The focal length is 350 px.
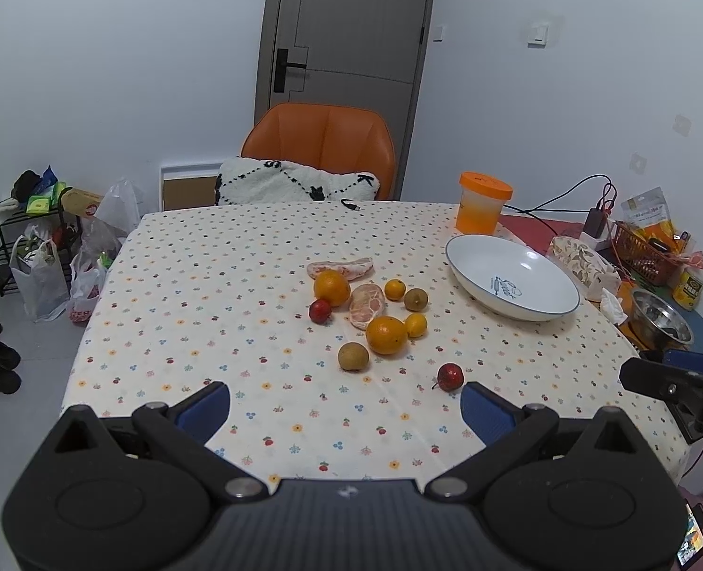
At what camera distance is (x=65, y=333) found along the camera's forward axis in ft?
3.979

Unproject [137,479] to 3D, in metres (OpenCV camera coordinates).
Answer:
(-0.042, 0.038, 0.052)

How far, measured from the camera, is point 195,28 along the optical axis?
3.963ft

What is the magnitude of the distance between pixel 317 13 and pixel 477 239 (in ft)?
5.128

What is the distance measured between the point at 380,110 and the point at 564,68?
107.0cm

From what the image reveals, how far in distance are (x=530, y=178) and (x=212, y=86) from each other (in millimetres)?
1474

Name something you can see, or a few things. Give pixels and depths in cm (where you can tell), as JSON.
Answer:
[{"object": "orange-lidded jar", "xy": [481, 209], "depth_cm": 59.2}, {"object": "empty white bowl", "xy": [512, 277], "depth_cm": 49.3}, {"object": "red fruit", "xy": [320, 311], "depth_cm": 35.3}, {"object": "orange chair", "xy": [322, 149], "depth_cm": 106.1}, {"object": "rack", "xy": [6, 254]}]

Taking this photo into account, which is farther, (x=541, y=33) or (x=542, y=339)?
(x=541, y=33)

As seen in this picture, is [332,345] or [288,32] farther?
[288,32]

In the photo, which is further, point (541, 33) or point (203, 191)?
point (203, 191)

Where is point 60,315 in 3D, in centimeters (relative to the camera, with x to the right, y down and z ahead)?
(-143.5, 12.9, 128.2)

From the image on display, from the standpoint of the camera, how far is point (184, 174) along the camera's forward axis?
1551 millimetres

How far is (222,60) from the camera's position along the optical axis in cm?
135.2

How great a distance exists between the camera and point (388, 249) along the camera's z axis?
1.727 feet

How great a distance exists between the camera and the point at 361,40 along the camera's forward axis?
1495mm

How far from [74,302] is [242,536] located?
1.729m

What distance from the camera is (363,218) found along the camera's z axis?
61.8cm

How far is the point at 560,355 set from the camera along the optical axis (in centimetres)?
36.3
